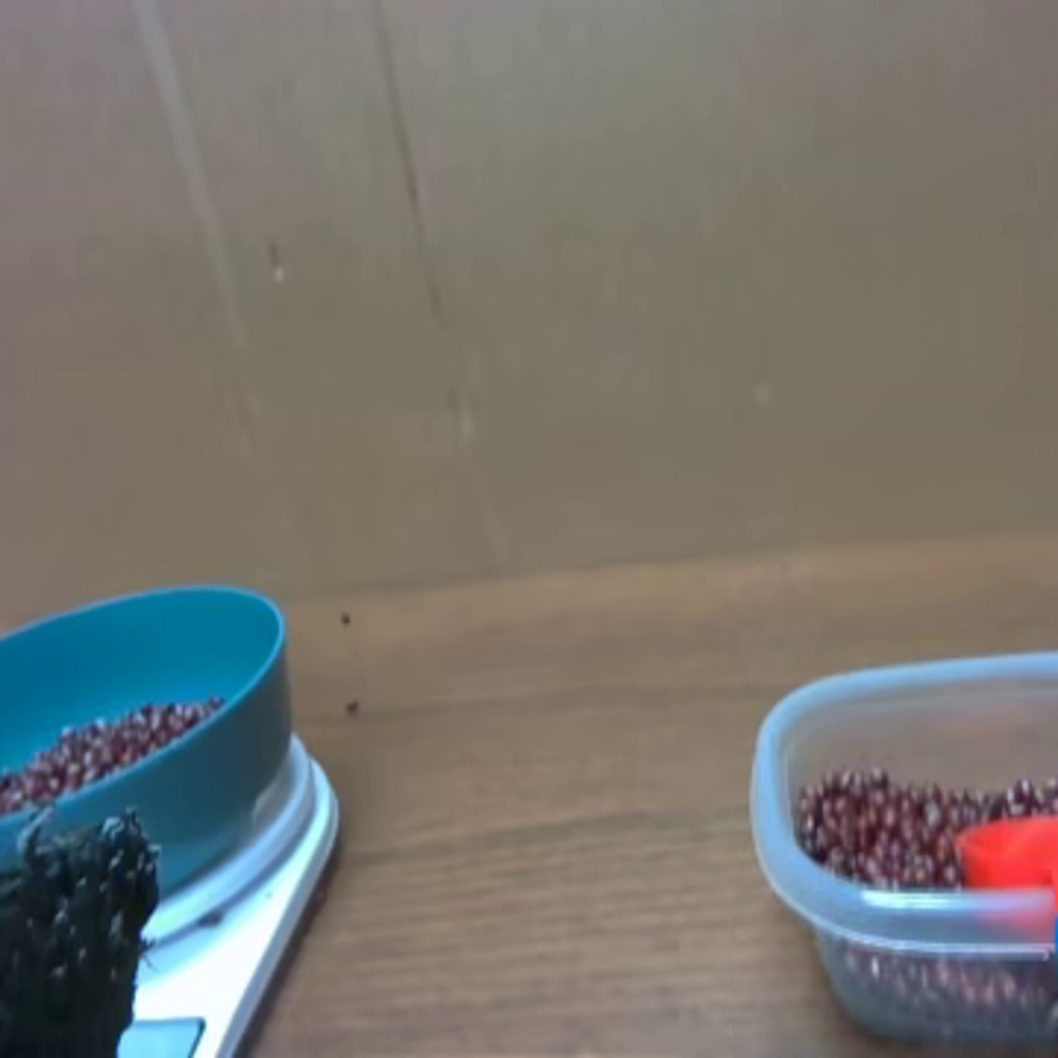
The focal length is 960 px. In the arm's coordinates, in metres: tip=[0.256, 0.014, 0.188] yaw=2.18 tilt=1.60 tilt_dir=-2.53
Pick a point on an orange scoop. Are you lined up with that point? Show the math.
Orange scoop: at (1021, 853)
Where the gripper would land if it went straight down: below the picture
Offset right in the picture ≈ 0.098 m
Offset up in the picture ≈ 0.150 m
Picture right, in the arm's axes = (cos(yaw), sin(yaw)) = (cos(2.18), sin(2.18)) = (-0.572, 0.820)
Picture up, in the arm's axes = (-sin(yaw), cos(yaw)) = (-0.820, -0.572)
Move = offset right × picture right + offset up × picture up = 0.098 × (-0.572, 0.820) + 0.150 × (-0.820, -0.572) = (-0.179, -0.005) m
Goal = tip + move = (0.256, 0.014) + (-0.179, -0.005) = (0.077, 0.009) m
Length of the move = √((-0.179)² + (-0.005)²) = 0.179 m
Lined up (within 0.02 m)? 0.179 ≥ 0.02, so no
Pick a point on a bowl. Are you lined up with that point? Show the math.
Bowl: at (177, 645)
Where the gripper would land if it went straight down: below the picture
Offset right in the picture ≈ -0.228 m
Offset up in the picture ≈ 0.308 m
Picture right, in the arm's axes = (cos(yaw), sin(yaw)) = (cos(2.18), sin(2.18)) = (-0.572, 0.820)
Picture up, in the arm's axes = (-sin(yaw), cos(yaw)) = (-0.820, -0.572)
Move = offset right × picture right + offset up × picture up = -0.228 × (-0.572, 0.820) + 0.308 × (-0.820, -0.572) = (-0.122, -0.363) m
Goal = tip + move = (0.256, 0.014) + (-0.122, -0.363) = (0.134, -0.349) m
Length of the move = √((-0.122)² + (-0.363)²) = 0.383 m
Lined up (within 0.02 m)? 0.383 ≥ 0.02, so no
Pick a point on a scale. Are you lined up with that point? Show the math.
Scale: at (224, 927)
Where the gripper would land if it went straight down: below the picture
Offset right in the picture ≈ -0.173 m
Offset up in the picture ≈ 0.187 m
Picture right, in the arm's axes = (cos(yaw), sin(yaw)) = (cos(2.18), sin(2.18)) = (-0.572, 0.820)
Picture up, in the arm's axes = (-sin(yaw), cos(yaw)) = (-0.820, -0.572)
Move = offset right × picture right + offset up × picture up = -0.173 × (-0.572, 0.820) + 0.187 × (-0.820, -0.572) = (-0.054, -0.249) m
Goal = tip + move = (0.256, 0.014) + (-0.054, -0.249) = (0.202, -0.235) m
Length of the move = √((-0.054)² + (-0.249)²) = 0.255 m
Lined up (within 0.02 m)? 0.255 ≥ 0.02, so no
